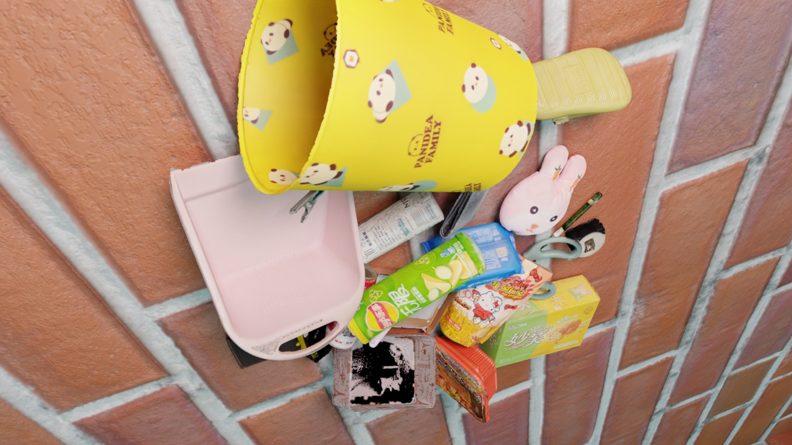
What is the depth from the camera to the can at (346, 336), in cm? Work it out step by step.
Edge pixels: (375, 270), (339, 349)
Actual size across the line of sight: about 13.8 cm
Apparent size = sqrt((375 - 339)^2 + (349 - 270)^2) = 87 px
Focal length: about 570 px
Depth = focal length * actual size / apparent size = 570 * 13.8 / 87 = 90.4 cm
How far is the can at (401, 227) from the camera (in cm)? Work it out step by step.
Edge pixels: (360, 244), (436, 201)
Actual size across the line of sight: about 12.8 cm
Apparent size = sqrt((436 - 360)^2 + (244 - 201)^2) = 87 px
Depth = focal length * actual size / apparent size = 570 * 12.8 / 87 = 83.9 cm
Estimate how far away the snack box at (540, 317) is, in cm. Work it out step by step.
Edge pixels: (496, 366), (596, 291)
Actual size across the line of sight: about 25.1 cm
Apparent size = sqrt((596 - 496)^2 + (366 - 291)^2) = 125 px
Depth = focal length * actual size / apparent size = 570 * 25.1 / 125 = 114.5 cm
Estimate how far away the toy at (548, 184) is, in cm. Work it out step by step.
Edge pixels: (582, 155), (509, 230)
Actual size across the line of sight: about 16.6 cm
Apparent size = sqrt((582 - 509)^2 + (230 - 155)^2) = 105 px
Depth = focal length * actual size / apparent size = 570 * 16.6 / 105 = 90.1 cm
